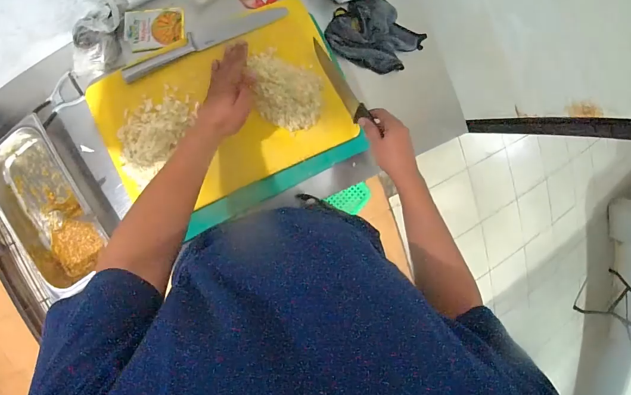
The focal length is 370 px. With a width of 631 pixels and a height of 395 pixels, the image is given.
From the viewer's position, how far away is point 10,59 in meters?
0.447

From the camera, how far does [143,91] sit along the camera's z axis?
1.878 feet

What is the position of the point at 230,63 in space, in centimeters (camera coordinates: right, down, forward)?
(-14.2, -23.5, 59.7)

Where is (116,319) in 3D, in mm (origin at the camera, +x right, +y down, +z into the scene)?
(-178, 111, 284)

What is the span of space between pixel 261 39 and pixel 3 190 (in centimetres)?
57.9

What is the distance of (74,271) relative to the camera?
59.2 centimetres

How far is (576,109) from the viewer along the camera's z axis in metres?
0.710

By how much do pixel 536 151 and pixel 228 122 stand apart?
1.990 m

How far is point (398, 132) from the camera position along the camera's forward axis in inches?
23.95

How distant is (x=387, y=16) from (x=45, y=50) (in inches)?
26.25

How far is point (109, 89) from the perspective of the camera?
550 mm

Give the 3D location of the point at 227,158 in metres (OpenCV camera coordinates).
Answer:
(-0.157, -0.072, 0.644)

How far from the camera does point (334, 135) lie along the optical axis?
68.4cm

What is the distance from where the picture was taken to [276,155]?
2.180 ft

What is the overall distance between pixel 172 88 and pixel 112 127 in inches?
5.18

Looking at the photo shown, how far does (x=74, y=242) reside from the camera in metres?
0.588
